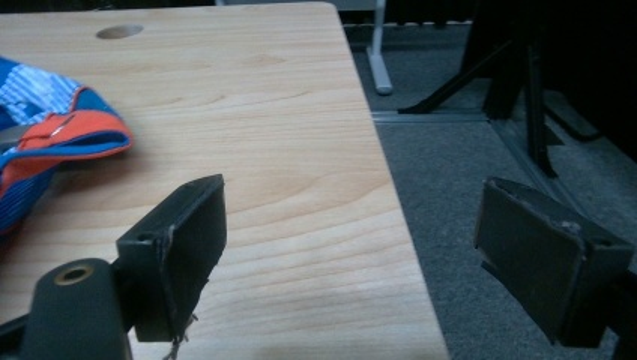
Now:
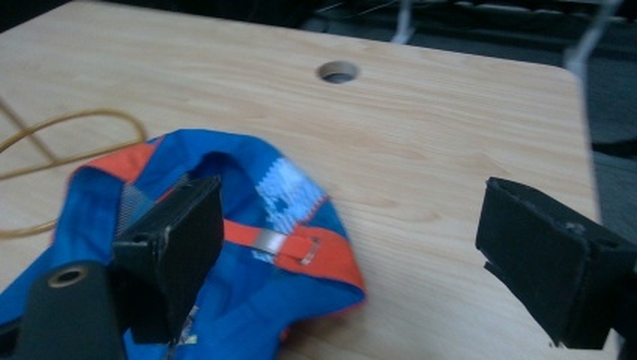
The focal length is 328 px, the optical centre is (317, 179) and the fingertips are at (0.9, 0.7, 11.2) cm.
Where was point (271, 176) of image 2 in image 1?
[11, 81]
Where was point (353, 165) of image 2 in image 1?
[137, 85]
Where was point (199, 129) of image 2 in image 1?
out of view
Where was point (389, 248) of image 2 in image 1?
[176, 127]
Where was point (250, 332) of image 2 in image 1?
out of view
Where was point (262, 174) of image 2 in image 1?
[2, 83]
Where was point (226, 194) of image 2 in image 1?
out of view
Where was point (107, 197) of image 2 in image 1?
out of view
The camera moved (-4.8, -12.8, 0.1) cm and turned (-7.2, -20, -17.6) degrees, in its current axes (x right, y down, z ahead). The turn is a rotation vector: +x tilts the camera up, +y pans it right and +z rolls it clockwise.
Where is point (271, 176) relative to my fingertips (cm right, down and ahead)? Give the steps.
In image 1: (11, 81)
Lens distortion: small
Corrected for the turn = (11, 81) rotated by (7.2, 20, 17.6) degrees = (206, -1)
Shift in y = -1 − 176 = -177 px
Pixels from centre = -1 − 179 = -180 px
Depth = (focal length × move down − pixels from centre × move ahead) ÷ shift = (328 × (-12.8) − (-180) × 0.1) ÷ (-177) = (-4198.4 − (-18)) ÷ (-177) = -4180.4 ÷ (-177) = 23.6 cm
Right of the camera = (x − centre x) × depth ÷ focal length = (271 − 317) × 23.6 ÷ 328 = -3.3 cm
Down from the camera = (y − centre y) × depth ÷ focal length = (176 − 179) × 23.6 ÷ 328 = -0.2 cm
Offset = (right, down, depth) − fingertips = (-3.3, -0.2, 23.6) − (0.9, 0.7, 11.2) = (-4.2, -0.9, 12.4) cm
Between the fingers? no
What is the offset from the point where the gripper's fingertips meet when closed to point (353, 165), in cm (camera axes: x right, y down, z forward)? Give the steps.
In image 1: (137, 85)
Lens distortion: small
Corrected for the turn = (137, 85) rotated by (7.2, 20, 17.6) degrees = (299, 20)
Shift in y = 20 − 165 = -145 px
Pixels from centre = 20 − 179 = -159 px
Depth = (focal length × move down − pixels from centre × move ahead) ÷ shift = (328 × (-12.8) − (-159) × 0.1) ÷ (-145) = (-4198.4 − (-15.9)) ÷ (-145) = -4182.5 ÷ (-145) = 28.8 cm
Right of the camera = (x − centre x) × depth ÷ focal length = (353 − 317) × 28.8 ÷ 328 = 3.2 cm
Down from the camera = (y − centre y) × depth ÷ focal length = (165 − 179) × 28.8 ÷ 328 = -1.2 cm
Offset = (right, down, depth) − fingertips = (3.2, -1.2, 28.8) − (0.9, 0.7, 11.2) = (2.3, -1.9, 17.6) cm
Between the fingers? no
